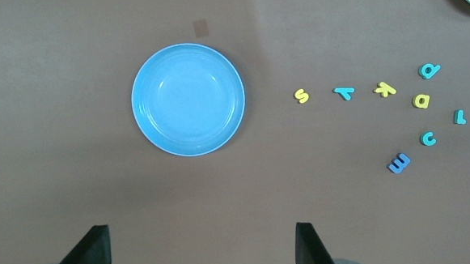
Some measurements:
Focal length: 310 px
Q1. In this image, how far are the gripper's fingertips from the blue plate seen at <188, 93> (millimeters)? Digits only.
A1. 418

